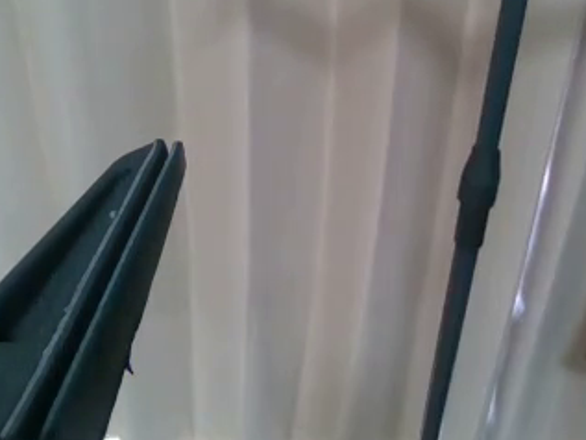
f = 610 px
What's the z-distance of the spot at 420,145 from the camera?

75.4 cm.

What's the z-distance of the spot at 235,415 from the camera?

107.7 cm.

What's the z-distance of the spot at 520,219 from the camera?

78.0 cm.

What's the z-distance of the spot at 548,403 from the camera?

96.6 cm.

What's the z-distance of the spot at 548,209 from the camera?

77.1 cm.

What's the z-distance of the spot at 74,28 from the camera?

73.7 cm.

